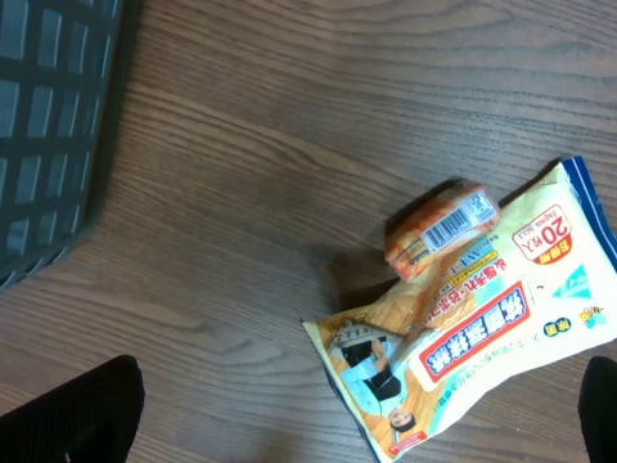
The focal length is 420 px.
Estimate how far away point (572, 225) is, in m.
0.28
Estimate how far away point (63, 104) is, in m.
0.23
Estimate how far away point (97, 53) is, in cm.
24.2
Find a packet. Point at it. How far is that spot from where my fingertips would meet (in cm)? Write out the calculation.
Where the fingertips would meet: pixel (350, 380), depth ≈ 9.5 cm
Packet: pixel (508, 300), depth ≈ 27.9 cm
Forward = object depth - fingertip depth = 27.9 - 9.5 = 18.4 cm
Right of the fingertips ≈ 10.4 cm
Down from the fingertips ≈ 1.2 cm
Distance = sqrt(forward^2 + right^2 + down^2) = sqrt(18.4^2 + 10.4^2 + 1.2^2) = 21.2 cm
